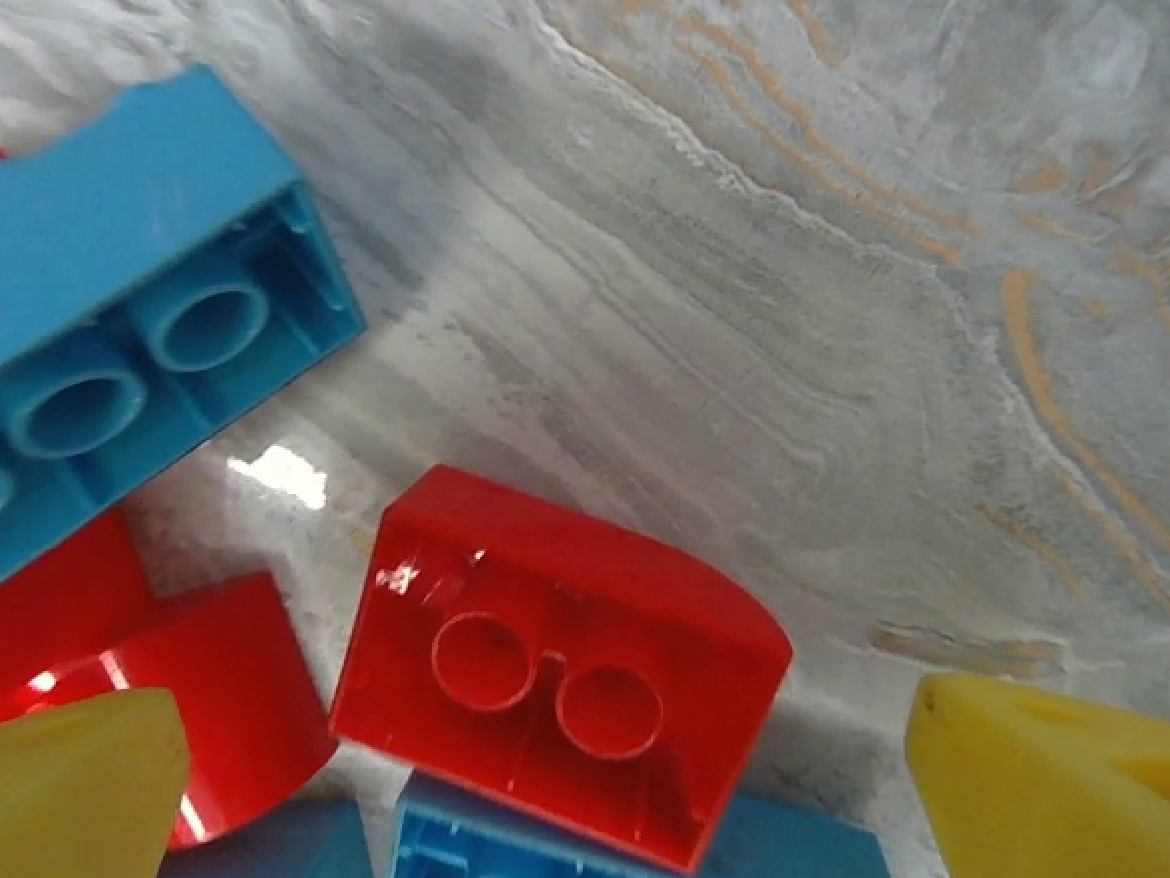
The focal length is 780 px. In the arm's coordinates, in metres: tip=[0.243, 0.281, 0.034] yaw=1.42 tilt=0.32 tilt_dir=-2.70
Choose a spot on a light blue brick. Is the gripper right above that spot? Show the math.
Light blue brick: pixel (78, 373)
Where the gripper would land: (546, 717)
Gap right in the picture: about -0.044 m
Gap up in the picture: about 0.044 m
Picture right, in the arm's axes = (cos(yaw), sin(yaw)) = (cos(1.42), sin(1.42)) = (0.150, 0.989)
Picture up, in the arm's axes = (-sin(yaw), cos(yaw)) = (-0.989, 0.150)
Move = gap right * picture right + gap up * picture up = -0.044 * (0.150, 0.989) + 0.044 * (-0.989, 0.150) = (-0.050, -0.037) m
Goal = tip + move = (0.243, 0.281) + (-0.050, -0.037) = (0.193, 0.244) m
Distance to move = sqrt((-0.050)^2 + (-0.037)^2) = 0.062 m
Lined up (within 0.02 m)? 0.062 >= 0.02, so no
